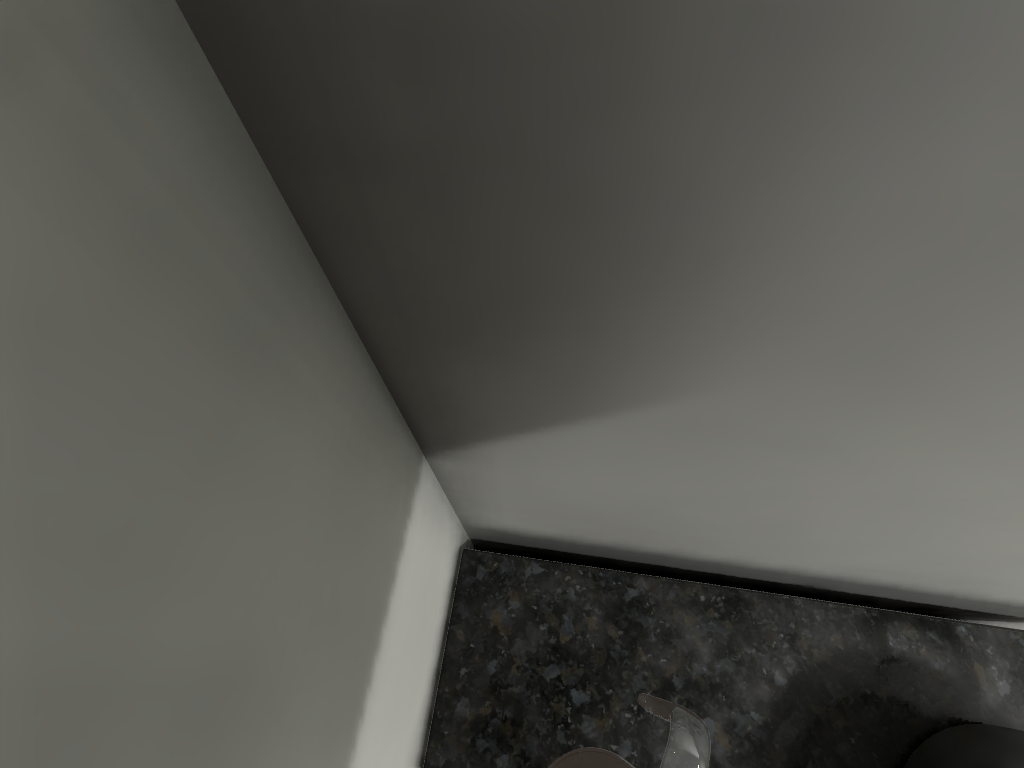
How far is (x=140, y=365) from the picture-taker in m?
0.075

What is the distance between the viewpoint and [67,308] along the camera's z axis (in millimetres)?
63

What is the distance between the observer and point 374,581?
0.672 feet

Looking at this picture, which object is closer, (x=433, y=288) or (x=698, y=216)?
(x=698, y=216)

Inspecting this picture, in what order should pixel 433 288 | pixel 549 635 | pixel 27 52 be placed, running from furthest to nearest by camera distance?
pixel 549 635, pixel 433 288, pixel 27 52

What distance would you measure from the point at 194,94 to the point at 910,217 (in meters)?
0.133

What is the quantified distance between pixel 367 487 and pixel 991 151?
190 millimetres

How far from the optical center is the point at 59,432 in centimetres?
6.4

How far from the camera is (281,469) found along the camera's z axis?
12.0cm

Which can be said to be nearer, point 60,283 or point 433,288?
point 60,283

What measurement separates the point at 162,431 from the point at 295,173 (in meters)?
0.059

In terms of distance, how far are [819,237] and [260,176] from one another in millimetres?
119

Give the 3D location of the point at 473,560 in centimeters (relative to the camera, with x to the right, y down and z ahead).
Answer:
(-3.6, 16.5, 43.1)

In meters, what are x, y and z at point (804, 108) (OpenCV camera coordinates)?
(0.047, -0.045, 0.075)

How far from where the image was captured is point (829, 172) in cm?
8.4

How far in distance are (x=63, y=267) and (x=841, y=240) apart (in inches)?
5.27

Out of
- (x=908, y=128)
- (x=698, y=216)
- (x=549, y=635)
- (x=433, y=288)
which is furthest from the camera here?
(x=549, y=635)

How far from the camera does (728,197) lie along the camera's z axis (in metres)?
0.091

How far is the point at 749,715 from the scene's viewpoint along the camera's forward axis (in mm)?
373

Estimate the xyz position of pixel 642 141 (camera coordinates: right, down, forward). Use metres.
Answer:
(0.024, -0.044, 0.083)

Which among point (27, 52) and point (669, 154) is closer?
point (27, 52)

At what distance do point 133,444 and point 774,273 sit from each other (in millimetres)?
131

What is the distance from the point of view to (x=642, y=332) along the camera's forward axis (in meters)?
0.134
